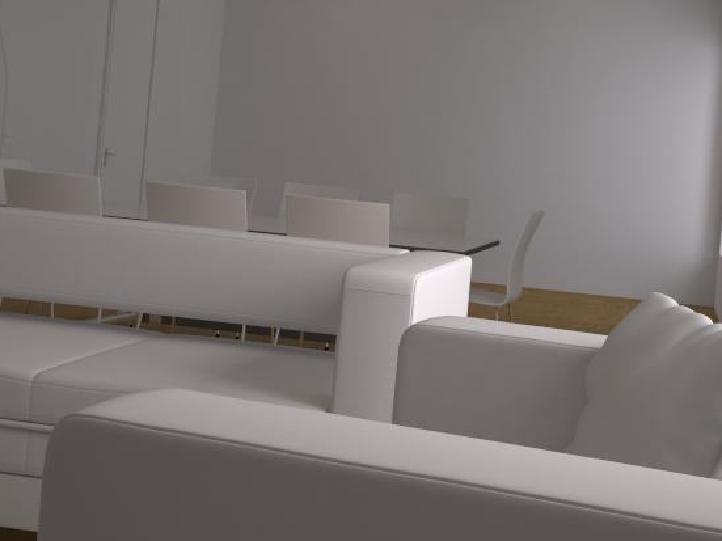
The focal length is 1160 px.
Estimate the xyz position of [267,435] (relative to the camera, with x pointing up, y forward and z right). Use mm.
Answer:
(-157, 1152, -88)

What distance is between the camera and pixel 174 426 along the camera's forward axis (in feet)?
3.85

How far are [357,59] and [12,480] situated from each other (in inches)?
357

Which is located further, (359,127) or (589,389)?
(359,127)

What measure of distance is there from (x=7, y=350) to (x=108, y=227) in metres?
0.58

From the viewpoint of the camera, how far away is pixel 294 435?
115 centimetres

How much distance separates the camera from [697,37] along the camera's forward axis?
1079cm

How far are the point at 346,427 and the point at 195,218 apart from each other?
422 centimetres

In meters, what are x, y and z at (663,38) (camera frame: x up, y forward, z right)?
(2.23, 10.87, 2.91)

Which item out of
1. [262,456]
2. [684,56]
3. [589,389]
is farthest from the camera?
[684,56]

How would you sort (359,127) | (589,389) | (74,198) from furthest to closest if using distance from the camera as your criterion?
(359,127) → (74,198) → (589,389)

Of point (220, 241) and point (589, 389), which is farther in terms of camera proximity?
point (220, 241)

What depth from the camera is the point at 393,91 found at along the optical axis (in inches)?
456

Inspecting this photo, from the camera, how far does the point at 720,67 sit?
10.7 metres

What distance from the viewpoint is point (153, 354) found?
330 cm

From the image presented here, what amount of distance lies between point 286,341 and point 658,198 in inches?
208

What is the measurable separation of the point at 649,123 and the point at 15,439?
29.3 ft

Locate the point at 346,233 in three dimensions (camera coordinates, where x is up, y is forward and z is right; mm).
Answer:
(163, 5165, -62)

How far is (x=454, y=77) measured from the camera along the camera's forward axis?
11.4m

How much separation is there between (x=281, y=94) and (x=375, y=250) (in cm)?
867

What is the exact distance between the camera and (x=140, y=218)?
5911 millimetres

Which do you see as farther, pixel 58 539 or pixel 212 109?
pixel 212 109

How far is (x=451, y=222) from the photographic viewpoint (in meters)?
7.05
